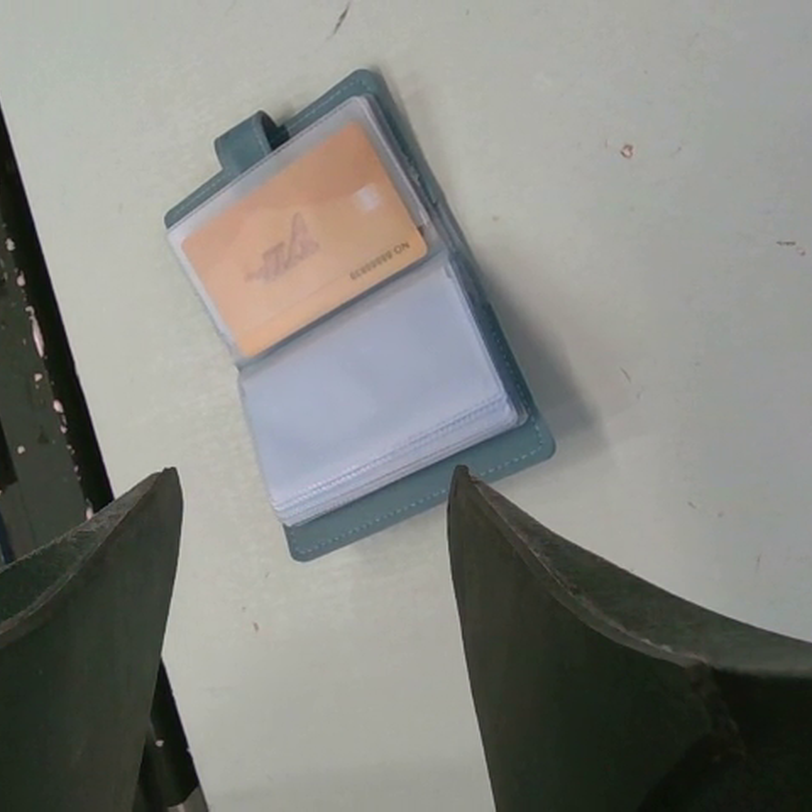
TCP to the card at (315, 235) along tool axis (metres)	0.139
